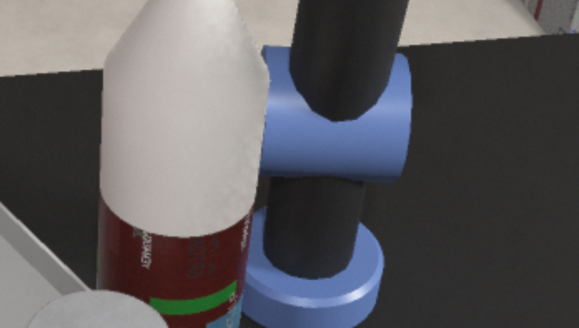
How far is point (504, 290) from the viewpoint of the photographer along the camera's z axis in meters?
0.95

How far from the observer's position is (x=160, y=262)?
73.8 cm

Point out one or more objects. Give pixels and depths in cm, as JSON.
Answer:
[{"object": "bottle", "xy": [183, 164], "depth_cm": 69.5}]

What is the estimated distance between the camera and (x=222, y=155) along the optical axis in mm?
699

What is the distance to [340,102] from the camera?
79.1cm

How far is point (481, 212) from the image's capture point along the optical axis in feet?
3.35

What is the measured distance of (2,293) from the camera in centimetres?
89.0
